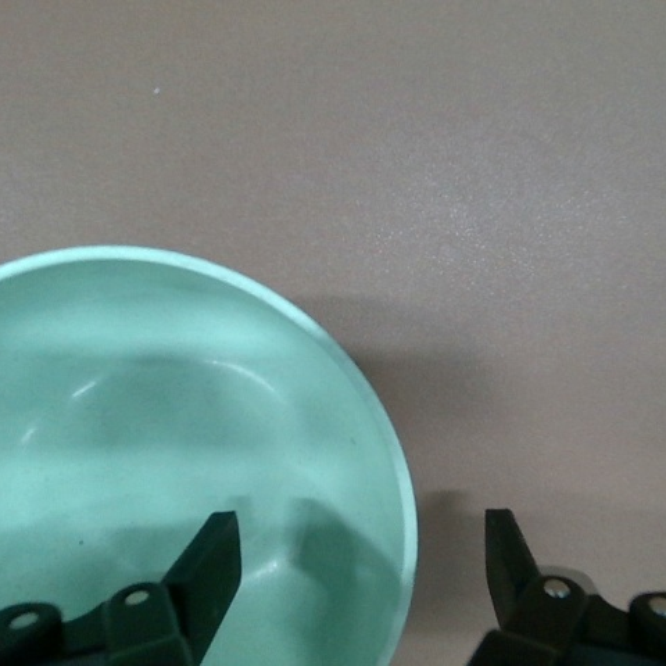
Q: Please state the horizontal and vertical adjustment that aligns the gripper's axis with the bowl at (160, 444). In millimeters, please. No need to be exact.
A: 59 millimetres left and 28 millimetres up should do it.
